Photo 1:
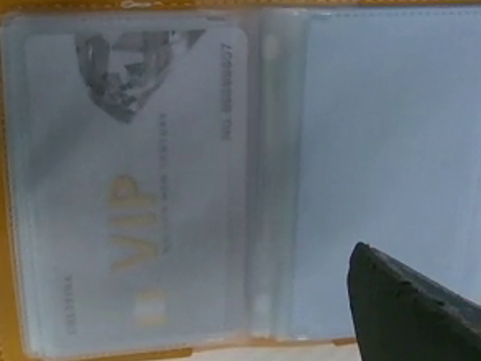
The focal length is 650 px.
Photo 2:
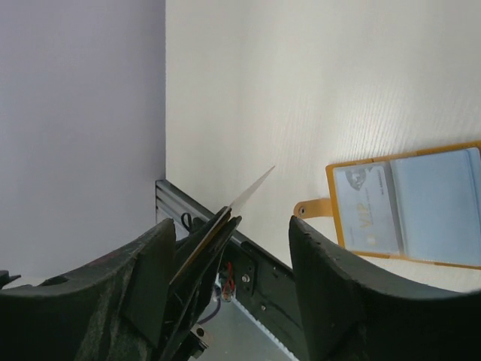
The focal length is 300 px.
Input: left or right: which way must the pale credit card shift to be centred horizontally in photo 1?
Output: right
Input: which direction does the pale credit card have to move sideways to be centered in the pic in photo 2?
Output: left
